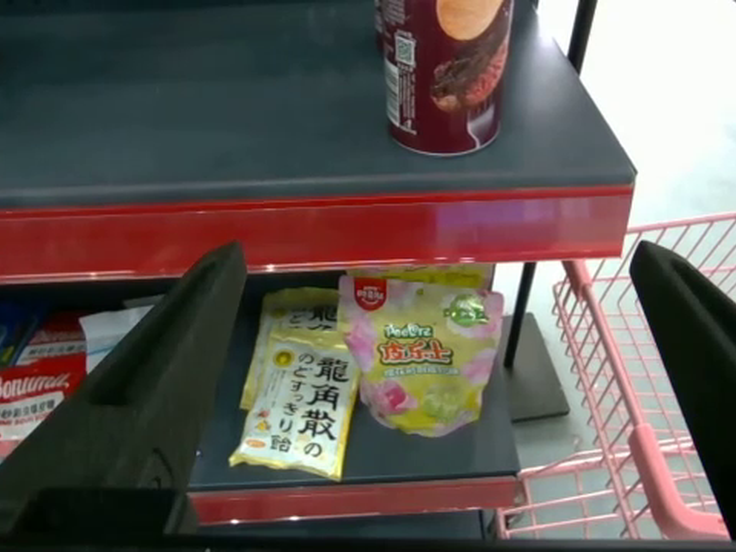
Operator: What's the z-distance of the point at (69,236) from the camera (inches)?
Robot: 10.6in
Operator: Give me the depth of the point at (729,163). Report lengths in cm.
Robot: 180.6cm
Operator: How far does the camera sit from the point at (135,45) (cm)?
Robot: 42.3cm
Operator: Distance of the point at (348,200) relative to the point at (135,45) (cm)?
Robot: 28.4cm
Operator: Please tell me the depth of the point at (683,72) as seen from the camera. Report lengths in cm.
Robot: 212.7cm
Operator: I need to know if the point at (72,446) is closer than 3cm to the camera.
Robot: no
